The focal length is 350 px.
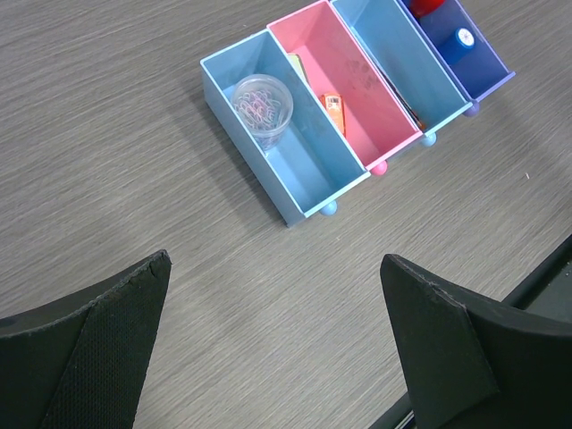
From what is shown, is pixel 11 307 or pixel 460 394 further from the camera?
pixel 11 307

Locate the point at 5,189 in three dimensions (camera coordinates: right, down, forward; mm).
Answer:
(-256, -25, 316)

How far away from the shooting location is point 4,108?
0.328 m

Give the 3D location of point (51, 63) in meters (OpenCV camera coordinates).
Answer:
(-0.235, -0.153, 0.346)

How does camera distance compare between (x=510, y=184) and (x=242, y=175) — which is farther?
(x=510, y=184)

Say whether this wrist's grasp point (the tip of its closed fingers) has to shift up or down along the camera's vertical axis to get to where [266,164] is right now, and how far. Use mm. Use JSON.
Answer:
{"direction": "up", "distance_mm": 65}

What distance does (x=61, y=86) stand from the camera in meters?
0.344

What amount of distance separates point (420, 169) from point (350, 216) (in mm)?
112

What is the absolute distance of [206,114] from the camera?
373mm

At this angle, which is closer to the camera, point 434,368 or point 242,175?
point 434,368

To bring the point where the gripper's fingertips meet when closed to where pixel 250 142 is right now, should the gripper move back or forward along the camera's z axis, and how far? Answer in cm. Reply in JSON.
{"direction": "forward", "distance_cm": 16.5}

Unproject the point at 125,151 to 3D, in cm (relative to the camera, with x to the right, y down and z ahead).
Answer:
(-16.0, -6.5, 34.7)

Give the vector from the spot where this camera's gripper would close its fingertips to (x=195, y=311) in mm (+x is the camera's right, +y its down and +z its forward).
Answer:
(-84, 72, 185)

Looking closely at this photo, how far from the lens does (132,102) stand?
357 millimetres

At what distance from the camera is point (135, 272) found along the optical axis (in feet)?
0.390

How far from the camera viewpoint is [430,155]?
1.412 ft

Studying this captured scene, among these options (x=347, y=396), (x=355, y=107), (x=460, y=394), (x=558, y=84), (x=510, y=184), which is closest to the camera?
(x=460, y=394)

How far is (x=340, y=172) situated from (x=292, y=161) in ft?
0.188

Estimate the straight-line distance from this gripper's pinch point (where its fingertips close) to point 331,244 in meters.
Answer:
0.235

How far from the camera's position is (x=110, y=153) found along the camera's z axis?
0.343 m

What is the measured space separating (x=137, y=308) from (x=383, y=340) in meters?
0.316

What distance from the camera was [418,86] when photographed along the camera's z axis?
40.2 cm

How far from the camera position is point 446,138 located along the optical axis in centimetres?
44.1

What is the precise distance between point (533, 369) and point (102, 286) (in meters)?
0.109

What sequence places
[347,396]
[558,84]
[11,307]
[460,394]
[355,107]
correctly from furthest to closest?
1. [558,84]
2. [355,107]
3. [347,396]
4. [11,307]
5. [460,394]

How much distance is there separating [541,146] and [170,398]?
54.8 centimetres

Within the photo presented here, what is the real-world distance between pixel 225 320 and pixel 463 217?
0.304 meters
